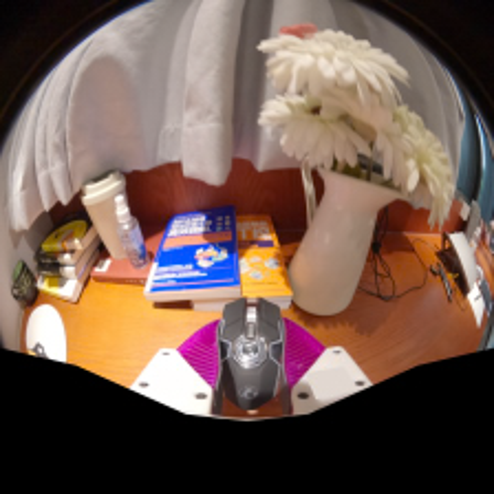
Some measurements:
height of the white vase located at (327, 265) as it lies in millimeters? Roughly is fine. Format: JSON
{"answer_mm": 212}
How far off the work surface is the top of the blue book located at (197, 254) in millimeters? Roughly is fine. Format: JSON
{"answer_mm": 62}
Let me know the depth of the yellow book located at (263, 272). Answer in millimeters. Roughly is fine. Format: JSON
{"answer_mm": 302}
